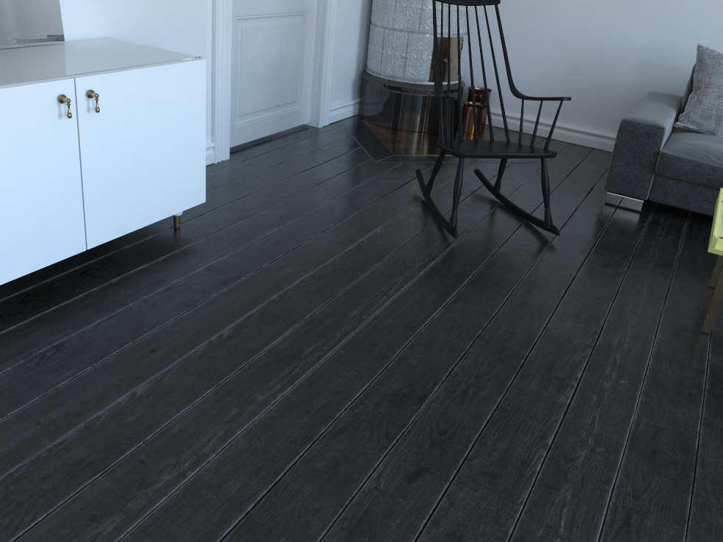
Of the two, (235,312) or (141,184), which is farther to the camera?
(141,184)

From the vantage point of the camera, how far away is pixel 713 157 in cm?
319

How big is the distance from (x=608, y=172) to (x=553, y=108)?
130 cm

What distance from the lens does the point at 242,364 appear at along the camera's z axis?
78.4 inches

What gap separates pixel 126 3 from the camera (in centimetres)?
271

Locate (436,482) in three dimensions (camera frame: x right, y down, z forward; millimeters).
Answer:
(183, 513, 1659)

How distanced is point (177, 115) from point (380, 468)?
1521mm

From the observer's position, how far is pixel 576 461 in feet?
5.79

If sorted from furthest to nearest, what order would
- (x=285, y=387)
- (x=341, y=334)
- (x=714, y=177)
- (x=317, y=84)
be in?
(x=317, y=84), (x=714, y=177), (x=341, y=334), (x=285, y=387)

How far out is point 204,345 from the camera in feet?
6.74

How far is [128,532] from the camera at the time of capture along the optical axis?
4.79 ft

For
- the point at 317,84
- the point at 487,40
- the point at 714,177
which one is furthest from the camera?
the point at 487,40

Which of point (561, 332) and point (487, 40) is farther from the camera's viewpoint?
point (487, 40)

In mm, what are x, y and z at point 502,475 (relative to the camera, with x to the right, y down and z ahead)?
(354, 509, 1698)

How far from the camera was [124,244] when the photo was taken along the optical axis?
260 centimetres

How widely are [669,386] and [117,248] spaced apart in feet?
6.70

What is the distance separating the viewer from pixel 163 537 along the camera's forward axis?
1.45 m

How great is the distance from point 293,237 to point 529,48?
2682 mm

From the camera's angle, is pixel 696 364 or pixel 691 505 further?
pixel 696 364

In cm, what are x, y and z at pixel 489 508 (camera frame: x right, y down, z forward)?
(30, 55, 160)

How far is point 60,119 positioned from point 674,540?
6.71ft

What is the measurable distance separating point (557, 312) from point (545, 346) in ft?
0.85

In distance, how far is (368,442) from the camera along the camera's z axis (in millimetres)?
1756
